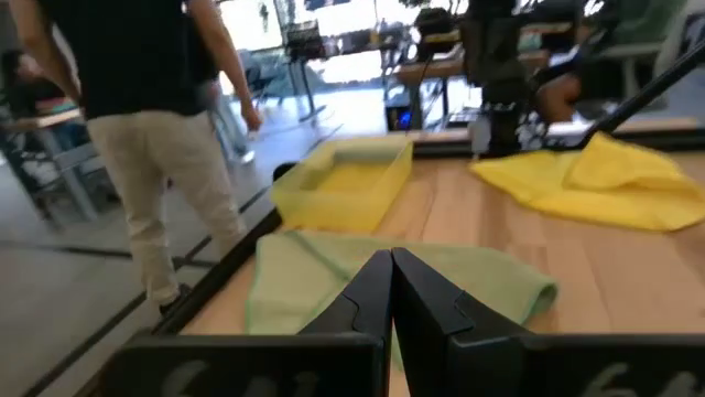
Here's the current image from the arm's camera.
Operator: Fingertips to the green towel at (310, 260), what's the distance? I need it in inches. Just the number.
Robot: 15.5
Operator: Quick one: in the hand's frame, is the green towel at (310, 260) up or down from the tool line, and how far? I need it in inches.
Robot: 7.4 down
